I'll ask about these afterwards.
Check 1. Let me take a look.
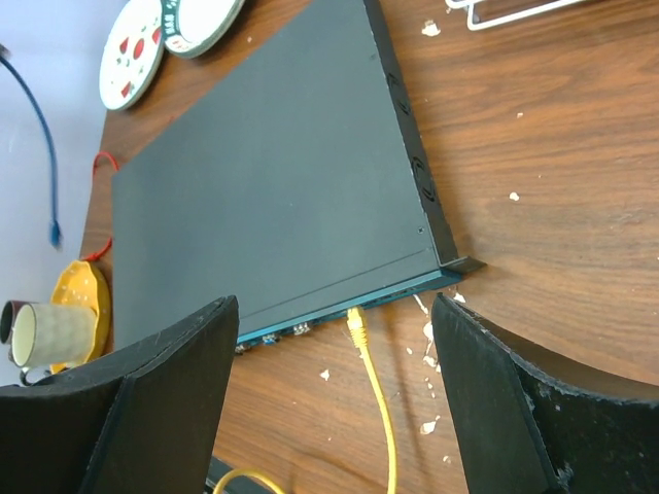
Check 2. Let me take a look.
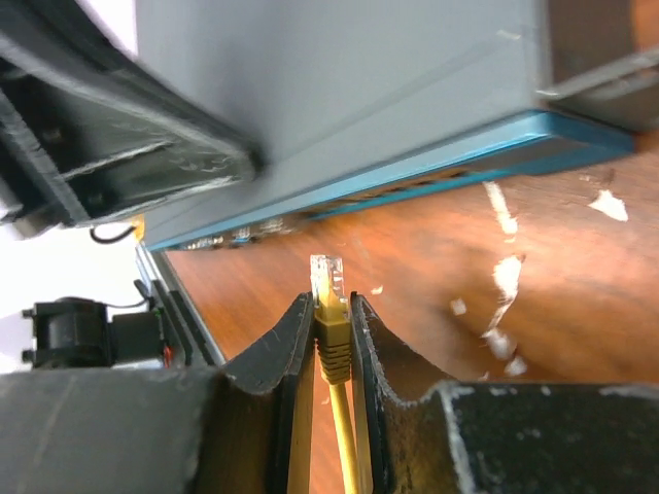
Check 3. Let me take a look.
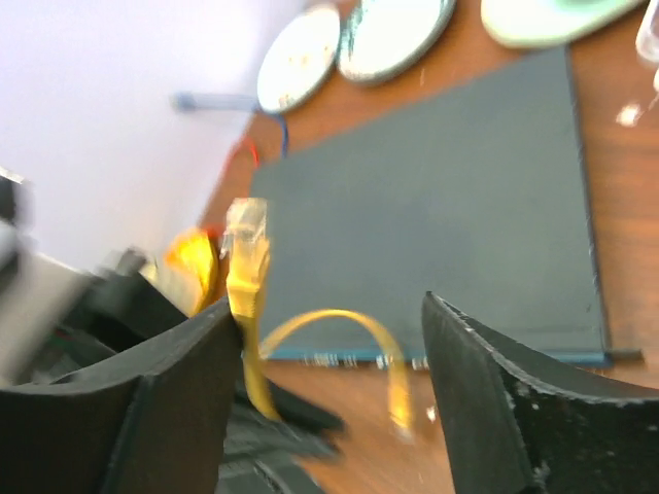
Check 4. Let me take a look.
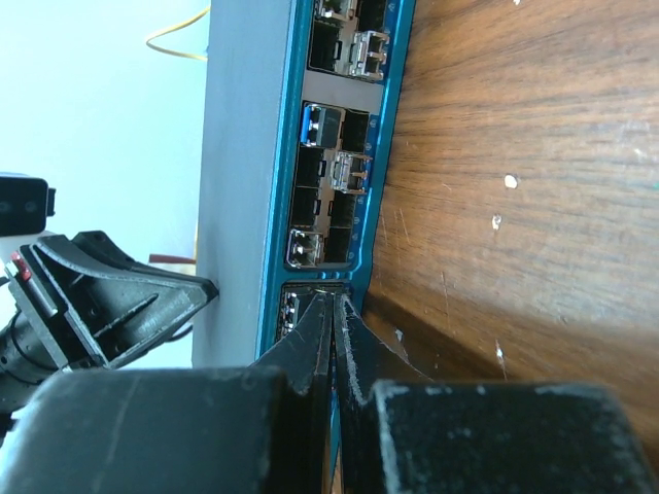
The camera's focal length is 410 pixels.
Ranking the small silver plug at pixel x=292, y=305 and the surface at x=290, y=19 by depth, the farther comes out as the small silver plug at pixel x=292, y=305.
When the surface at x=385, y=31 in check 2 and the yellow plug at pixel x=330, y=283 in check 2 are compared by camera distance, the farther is the yellow plug at pixel x=330, y=283 in check 2.
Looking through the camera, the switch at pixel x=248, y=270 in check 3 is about 4.8 in away.
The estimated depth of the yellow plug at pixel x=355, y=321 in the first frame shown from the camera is 12.4 in.
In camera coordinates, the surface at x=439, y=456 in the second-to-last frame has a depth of 13.8 in.
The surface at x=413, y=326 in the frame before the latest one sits 14.3 in from the camera.
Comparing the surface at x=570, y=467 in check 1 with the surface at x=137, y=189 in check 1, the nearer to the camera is the surface at x=570, y=467 in check 1.
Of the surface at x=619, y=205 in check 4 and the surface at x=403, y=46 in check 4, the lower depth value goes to the surface at x=619, y=205 in check 4.
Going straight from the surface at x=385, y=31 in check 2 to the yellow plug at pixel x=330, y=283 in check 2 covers 3.0 in.
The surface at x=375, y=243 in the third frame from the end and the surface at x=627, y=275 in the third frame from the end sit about 3.9 in from each other.
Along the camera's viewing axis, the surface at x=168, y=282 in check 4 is 10.1 in out.
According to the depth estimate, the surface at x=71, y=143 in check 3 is 25.1 in from the camera.
